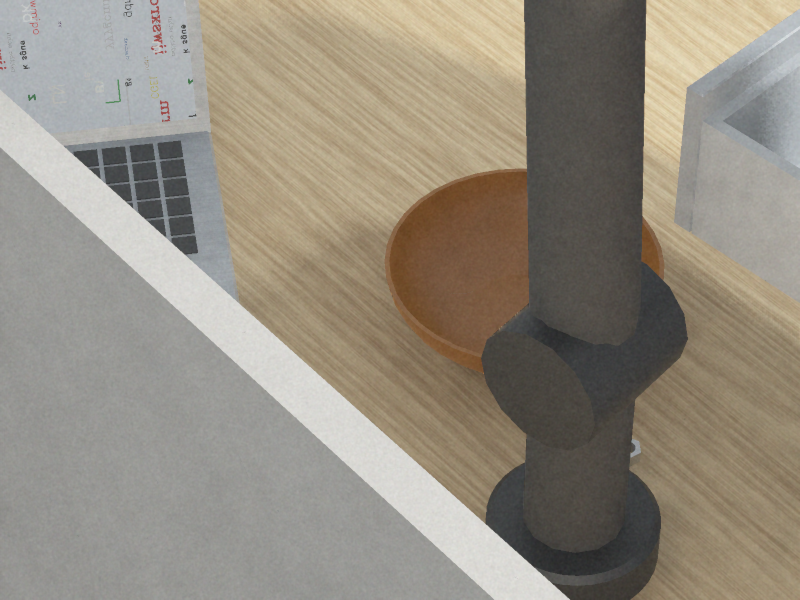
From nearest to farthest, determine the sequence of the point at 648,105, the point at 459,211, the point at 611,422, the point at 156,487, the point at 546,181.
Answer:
1. the point at 156,487
2. the point at 546,181
3. the point at 611,422
4. the point at 459,211
5. the point at 648,105

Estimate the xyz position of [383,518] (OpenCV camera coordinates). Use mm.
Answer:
(-6, 79, 1015)

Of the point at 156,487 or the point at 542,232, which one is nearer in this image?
the point at 156,487

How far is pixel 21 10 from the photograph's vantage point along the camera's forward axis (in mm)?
1892

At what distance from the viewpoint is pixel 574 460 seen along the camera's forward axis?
158.2 cm

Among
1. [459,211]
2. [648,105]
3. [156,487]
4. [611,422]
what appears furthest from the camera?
[648,105]

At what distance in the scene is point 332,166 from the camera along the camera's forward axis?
1925mm

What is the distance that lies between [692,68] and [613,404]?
528mm

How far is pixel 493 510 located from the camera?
65.33 inches

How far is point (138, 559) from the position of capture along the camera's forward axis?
1.233m

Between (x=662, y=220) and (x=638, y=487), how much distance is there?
0.272m

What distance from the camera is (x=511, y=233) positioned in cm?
185.7

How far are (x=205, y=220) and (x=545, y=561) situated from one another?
378mm

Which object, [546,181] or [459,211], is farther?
[459,211]

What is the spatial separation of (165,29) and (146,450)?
30.86 inches

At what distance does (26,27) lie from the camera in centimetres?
189.6

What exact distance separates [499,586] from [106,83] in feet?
3.264

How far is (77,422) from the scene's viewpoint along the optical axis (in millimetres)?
1215

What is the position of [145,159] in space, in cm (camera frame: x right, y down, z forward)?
(-17.2, -9.5, 191.0)

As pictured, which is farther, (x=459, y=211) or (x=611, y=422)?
(x=459, y=211)

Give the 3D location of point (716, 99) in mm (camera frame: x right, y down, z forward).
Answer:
(180, -114, 1608)

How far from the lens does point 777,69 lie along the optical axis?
1.641 metres

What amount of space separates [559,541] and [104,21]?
0.514 meters
